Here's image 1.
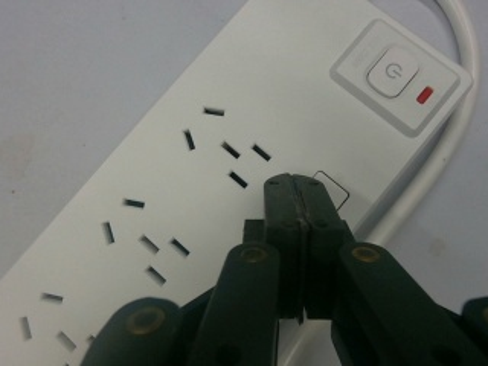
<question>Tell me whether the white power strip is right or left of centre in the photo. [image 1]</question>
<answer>Right.</answer>
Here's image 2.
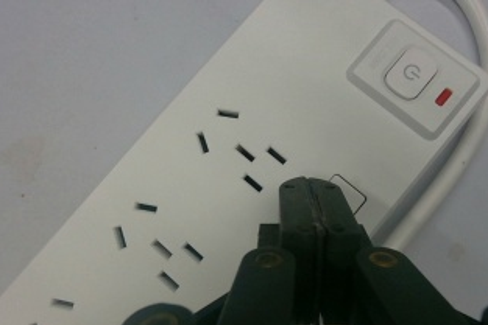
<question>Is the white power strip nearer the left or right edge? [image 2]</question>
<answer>Right.</answer>
